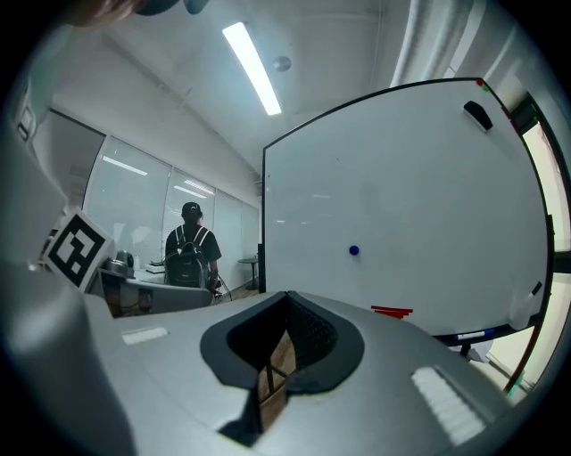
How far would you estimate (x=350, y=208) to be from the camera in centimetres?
43.5

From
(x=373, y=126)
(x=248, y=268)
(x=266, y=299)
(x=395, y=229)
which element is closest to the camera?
(x=266, y=299)

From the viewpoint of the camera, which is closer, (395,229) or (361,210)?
(395,229)

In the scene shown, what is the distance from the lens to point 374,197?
38.6 cm

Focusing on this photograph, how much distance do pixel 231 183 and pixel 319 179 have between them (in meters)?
3.19

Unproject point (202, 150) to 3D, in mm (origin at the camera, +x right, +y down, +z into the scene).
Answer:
(-1713, -1523, 2279)

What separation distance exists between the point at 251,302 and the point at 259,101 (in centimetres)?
264.4

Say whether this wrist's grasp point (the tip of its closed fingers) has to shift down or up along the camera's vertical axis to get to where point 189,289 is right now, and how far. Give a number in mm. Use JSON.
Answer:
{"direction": "down", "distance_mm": 24}

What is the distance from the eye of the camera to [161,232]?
61.90 inches

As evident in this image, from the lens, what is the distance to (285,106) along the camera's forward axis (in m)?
1.77

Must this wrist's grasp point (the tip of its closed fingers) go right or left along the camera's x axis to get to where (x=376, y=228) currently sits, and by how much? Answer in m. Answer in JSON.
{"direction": "right", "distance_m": 0.285}

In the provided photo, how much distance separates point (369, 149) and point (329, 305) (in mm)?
524

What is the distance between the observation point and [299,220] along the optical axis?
0.56 meters

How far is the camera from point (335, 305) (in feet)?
0.28

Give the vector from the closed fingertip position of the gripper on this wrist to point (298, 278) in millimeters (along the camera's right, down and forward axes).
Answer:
(54, 169, 434)

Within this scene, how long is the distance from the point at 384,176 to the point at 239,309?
0.50m

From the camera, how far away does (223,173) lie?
9.497 feet

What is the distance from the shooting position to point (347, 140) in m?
0.45

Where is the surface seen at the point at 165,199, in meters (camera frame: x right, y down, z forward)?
(-1.886, -0.398, 1.654)

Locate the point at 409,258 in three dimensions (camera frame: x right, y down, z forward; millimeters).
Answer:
(357, 97, 305)

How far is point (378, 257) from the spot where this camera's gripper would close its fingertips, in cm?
39.1

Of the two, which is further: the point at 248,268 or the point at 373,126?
the point at 248,268

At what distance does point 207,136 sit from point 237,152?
0.89 m

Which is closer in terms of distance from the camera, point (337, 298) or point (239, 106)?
point (337, 298)

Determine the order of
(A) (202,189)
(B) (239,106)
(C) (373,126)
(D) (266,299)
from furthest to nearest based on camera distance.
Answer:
(A) (202,189)
(B) (239,106)
(C) (373,126)
(D) (266,299)

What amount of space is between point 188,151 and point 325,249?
2.87m

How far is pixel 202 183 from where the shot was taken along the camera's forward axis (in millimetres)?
2406
